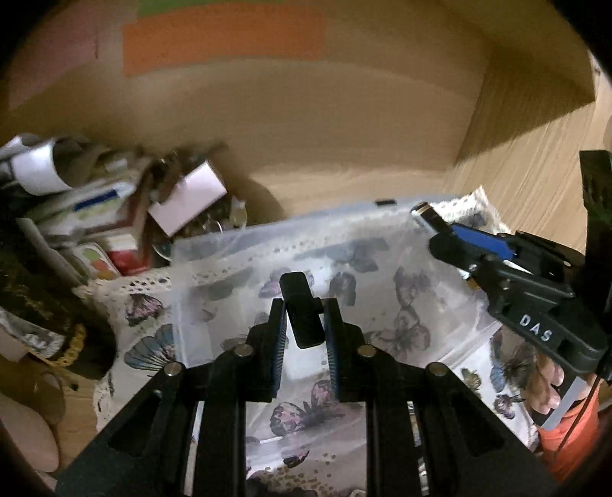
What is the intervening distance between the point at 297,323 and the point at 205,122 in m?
0.217

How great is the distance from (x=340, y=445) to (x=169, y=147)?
12.82 inches

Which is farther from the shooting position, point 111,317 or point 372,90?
point 372,90

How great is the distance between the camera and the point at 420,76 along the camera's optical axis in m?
0.233

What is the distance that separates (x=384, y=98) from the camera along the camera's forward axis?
0.252 meters

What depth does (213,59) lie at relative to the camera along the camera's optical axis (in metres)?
0.159

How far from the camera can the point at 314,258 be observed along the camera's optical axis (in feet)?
0.865

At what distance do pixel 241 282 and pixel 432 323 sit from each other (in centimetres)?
20.7

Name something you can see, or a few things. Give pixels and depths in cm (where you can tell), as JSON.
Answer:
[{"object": "clear plastic bin", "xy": [237, 244]}, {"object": "small black block", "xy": [302, 311], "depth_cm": 12.2}, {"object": "butterfly-print cloth", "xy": [145, 306], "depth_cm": 18.0}]

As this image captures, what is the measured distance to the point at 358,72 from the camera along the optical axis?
21.5cm

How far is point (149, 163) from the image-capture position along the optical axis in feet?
0.553

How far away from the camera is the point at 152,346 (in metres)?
0.162

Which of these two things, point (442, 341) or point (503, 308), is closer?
point (503, 308)

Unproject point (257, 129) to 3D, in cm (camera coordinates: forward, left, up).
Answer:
(23.5, 5.5, 13.2)

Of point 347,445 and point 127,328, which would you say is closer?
point 347,445

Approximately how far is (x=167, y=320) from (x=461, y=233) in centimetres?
26.3

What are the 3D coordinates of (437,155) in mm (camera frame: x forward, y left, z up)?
(360, -240, 168)

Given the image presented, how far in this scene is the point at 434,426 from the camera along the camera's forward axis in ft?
0.142
